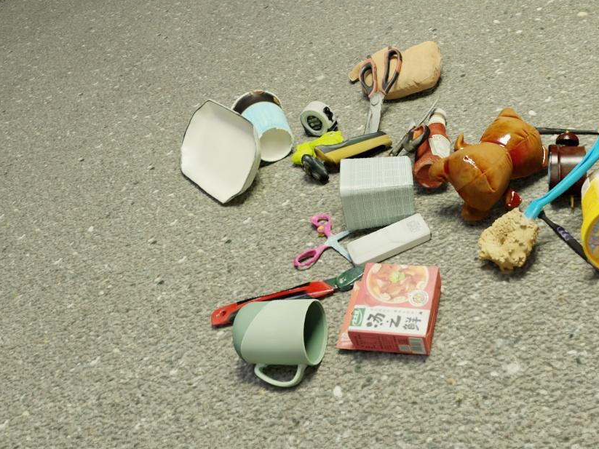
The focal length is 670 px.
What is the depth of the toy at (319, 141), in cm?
124.9
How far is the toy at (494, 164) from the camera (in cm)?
102.7
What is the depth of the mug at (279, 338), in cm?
87.9
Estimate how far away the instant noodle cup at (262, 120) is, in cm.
129.4
